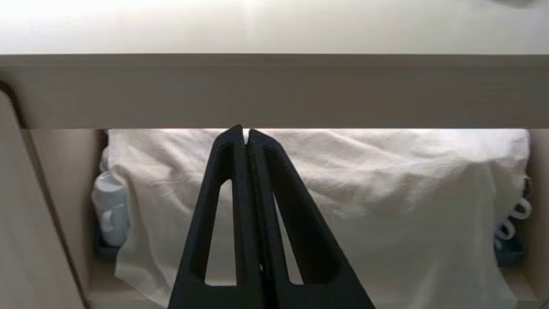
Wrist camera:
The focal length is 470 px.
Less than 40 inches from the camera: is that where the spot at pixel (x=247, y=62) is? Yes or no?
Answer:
Yes.
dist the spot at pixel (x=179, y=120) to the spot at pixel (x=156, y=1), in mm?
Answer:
160 millimeters.
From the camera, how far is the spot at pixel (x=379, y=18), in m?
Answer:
0.567 meters.
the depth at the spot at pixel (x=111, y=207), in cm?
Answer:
76.3 centimeters.
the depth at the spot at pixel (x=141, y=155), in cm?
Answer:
80.8 centimeters.
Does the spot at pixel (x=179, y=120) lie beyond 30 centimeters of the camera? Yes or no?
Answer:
Yes.
